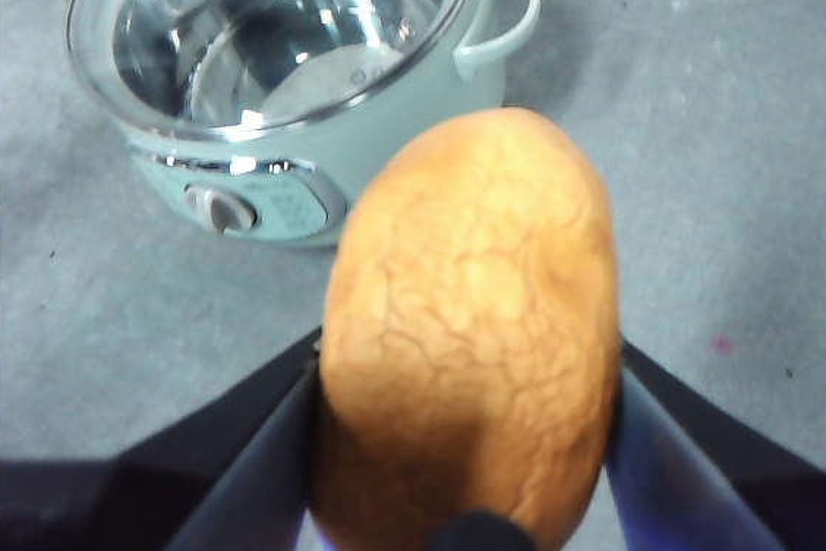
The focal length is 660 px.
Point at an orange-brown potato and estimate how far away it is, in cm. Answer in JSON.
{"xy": [470, 355], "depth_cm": 9.0}
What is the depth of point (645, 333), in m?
0.382
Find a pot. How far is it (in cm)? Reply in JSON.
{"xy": [278, 22], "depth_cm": 47.9}
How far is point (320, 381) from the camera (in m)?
0.109
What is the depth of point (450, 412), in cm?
9.0
